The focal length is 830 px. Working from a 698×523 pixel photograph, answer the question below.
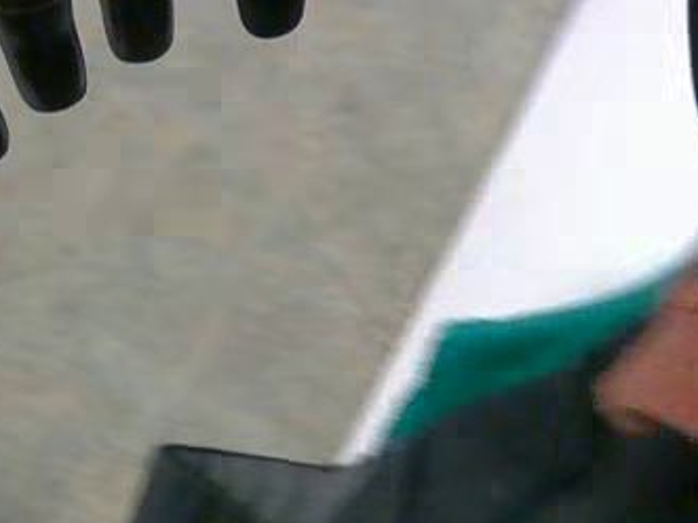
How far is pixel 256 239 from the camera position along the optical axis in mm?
533

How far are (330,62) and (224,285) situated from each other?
6.08 inches

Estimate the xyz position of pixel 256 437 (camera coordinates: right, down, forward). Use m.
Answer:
(-0.063, 0.119, 0.549)

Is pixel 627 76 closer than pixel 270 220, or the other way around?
pixel 627 76

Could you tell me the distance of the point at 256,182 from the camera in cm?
52.9

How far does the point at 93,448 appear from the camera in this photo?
20.99 inches

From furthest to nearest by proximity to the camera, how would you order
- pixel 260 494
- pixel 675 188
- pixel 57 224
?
pixel 57 224, pixel 260 494, pixel 675 188

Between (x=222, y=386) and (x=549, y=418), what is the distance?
0.334m

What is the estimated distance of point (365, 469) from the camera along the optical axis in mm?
321

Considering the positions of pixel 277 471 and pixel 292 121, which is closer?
pixel 277 471

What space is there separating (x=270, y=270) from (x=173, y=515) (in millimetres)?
217

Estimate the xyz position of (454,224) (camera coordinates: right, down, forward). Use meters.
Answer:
(0.068, -0.023, 0.551)

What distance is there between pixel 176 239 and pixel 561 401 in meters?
0.334

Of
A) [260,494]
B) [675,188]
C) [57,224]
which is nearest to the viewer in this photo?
[675,188]

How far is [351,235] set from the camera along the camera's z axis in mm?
542

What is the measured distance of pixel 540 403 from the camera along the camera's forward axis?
0.251 meters

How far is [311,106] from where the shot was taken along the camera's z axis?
1.734 ft

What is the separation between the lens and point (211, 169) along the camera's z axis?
524 millimetres

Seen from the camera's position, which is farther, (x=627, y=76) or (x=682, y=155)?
(x=627, y=76)

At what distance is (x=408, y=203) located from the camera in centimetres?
54.5

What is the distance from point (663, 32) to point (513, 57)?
15.9 cm

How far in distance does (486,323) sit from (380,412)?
0.761 feet

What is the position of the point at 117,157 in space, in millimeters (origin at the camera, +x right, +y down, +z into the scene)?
(-144, -64, 513)
